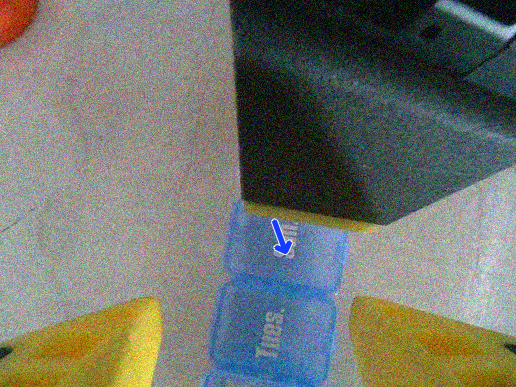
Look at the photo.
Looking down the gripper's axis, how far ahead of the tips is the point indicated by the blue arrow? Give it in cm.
1.8 centimeters.
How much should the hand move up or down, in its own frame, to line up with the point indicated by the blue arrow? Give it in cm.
1.0 centimeters up.
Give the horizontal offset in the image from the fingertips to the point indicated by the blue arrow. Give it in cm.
1.0 centimeters right.
